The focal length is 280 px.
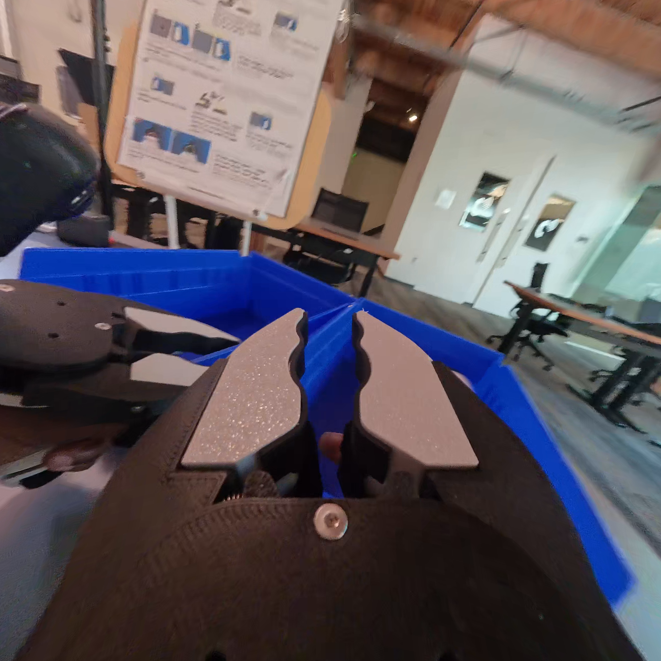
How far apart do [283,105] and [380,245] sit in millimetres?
1524

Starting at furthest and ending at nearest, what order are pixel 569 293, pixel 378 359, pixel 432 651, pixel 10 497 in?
1. pixel 569 293
2. pixel 10 497
3. pixel 378 359
4. pixel 432 651

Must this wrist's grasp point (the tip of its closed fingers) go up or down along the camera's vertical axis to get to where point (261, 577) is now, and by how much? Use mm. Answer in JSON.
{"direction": "down", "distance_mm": 47}

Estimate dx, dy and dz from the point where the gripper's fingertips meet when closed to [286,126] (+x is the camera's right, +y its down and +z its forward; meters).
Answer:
(-0.071, -0.330, 0.315)

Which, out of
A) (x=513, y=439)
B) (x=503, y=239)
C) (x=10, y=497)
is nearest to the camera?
(x=513, y=439)

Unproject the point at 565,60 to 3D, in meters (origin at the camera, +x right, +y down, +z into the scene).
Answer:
(2.935, -3.373, 3.459)

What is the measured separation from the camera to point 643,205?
4.019 meters

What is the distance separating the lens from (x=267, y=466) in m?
0.068

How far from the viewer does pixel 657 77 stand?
10.427 feet

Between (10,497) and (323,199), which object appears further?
(323,199)

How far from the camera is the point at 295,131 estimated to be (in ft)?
1.515

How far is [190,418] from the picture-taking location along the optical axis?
73mm

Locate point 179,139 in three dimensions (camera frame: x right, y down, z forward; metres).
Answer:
(-0.247, -0.313, 0.454)

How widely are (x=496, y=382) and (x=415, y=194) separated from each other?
467.1cm

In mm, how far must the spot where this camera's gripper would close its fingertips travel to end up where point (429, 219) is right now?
4840

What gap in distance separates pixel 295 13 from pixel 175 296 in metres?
0.484

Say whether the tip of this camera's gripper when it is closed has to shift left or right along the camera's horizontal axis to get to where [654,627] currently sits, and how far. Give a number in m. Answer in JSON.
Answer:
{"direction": "right", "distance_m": 0.254}

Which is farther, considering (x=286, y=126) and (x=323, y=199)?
(x=323, y=199)

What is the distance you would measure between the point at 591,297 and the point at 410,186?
11.068 ft

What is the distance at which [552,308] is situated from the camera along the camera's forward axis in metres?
1.849

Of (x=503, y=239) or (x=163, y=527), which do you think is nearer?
(x=163, y=527)

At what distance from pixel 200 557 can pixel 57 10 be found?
21.045 feet

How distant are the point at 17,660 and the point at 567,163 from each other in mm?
5787

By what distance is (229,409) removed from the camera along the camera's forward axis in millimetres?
76

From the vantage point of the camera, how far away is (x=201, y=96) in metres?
0.445

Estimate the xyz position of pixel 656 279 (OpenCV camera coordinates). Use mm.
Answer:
(4649, -735, 3960)

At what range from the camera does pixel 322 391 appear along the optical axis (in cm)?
34.7
